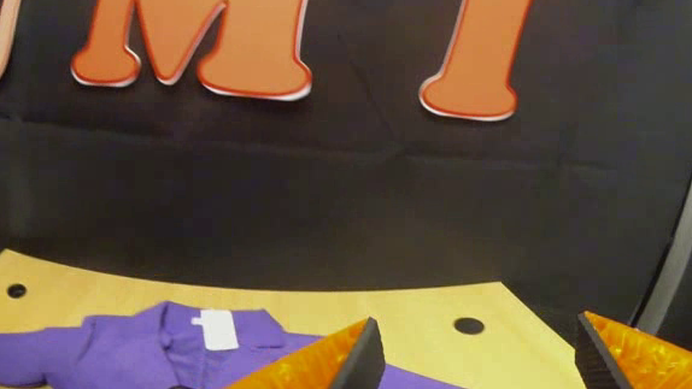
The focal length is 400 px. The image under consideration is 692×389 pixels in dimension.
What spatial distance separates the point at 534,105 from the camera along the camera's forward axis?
1.782ft

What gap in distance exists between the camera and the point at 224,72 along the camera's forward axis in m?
0.46

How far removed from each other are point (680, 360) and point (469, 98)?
0.51m

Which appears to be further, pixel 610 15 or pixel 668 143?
pixel 668 143

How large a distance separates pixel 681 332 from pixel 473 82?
0.89 meters

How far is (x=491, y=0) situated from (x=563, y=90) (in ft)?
0.71

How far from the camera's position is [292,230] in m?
0.62

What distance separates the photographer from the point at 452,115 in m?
0.54

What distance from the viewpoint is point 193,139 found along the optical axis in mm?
511

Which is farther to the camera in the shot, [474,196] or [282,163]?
[474,196]

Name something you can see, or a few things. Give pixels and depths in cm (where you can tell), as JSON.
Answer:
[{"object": "white neck label", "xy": [217, 329], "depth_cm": 54.9}, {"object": "garment", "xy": [112, 369]}, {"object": "tabletop", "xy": [440, 300], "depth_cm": 68.9}]

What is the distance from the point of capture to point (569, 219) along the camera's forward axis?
2.217ft

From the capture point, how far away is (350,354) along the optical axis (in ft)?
0.40

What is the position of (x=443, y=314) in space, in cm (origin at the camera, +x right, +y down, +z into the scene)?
(15.8, 24.4, 64.1)

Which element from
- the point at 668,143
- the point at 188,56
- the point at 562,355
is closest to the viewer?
the point at 188,56

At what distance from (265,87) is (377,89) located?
0.496 ft

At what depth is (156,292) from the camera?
0.63 meters

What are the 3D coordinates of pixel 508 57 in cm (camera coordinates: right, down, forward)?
(22.8, -22.9, 49.6)
